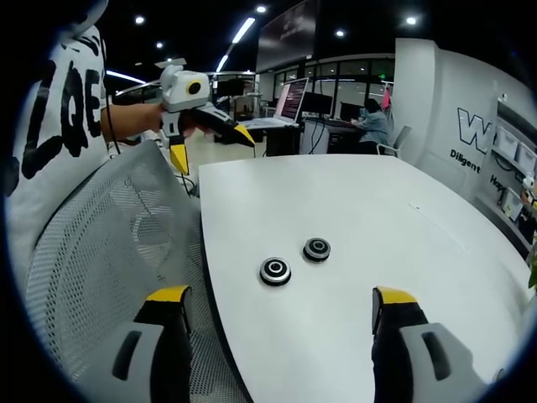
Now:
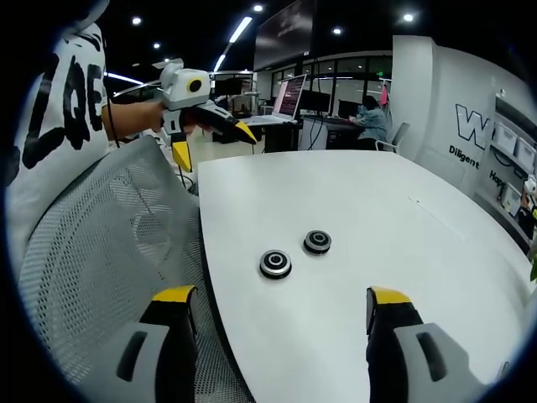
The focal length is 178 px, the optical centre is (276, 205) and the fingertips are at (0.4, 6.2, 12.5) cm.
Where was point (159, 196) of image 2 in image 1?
[159, 198]
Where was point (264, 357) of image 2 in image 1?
[263, 360]
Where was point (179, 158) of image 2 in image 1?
[176, 161]
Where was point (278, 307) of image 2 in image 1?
[278, 313]
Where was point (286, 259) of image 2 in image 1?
[286, 266]
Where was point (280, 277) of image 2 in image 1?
[280, 284]
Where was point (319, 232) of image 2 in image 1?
[318, 240]
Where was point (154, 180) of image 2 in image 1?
[154, 184]
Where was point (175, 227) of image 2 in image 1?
[176, 229]
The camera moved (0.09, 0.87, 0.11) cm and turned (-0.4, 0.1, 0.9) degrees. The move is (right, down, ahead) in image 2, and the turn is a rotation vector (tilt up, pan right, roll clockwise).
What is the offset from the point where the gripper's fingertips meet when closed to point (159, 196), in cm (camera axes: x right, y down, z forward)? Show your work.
Same point in image 1: (159, 198)
Lens distortion: too large to triangulate
Estimated depth ≈ 24.7 cm
Right of the camera ≈ -19.4 cm
Down from the camera ≈ -1.4 cm
Offset = (right, down, depth) − fingertips = (-19.4, -1.4, 24.7) − (0.4, 6.2, 12.5) = (-19.8, -7.6, 12.2) cm
Is that point where the fingertips would close? no
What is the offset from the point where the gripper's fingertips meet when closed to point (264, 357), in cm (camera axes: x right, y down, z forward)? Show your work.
Same point in image 1: (263, 360)
Lens distortion: too large to triangulate
Estimated depth ≈ 13.6 cm
Right of the camera ≈ -1.2 cm
Down from the camera ≈ 16.1 cm
Offset = (right, down, depth) − fingertips = (-1.2, 16.1, 13.6) − (0.4, 6.2, 12.5) = (-1.6, 9.9, 1.1) cm
Is that point where the fingertips would close? no
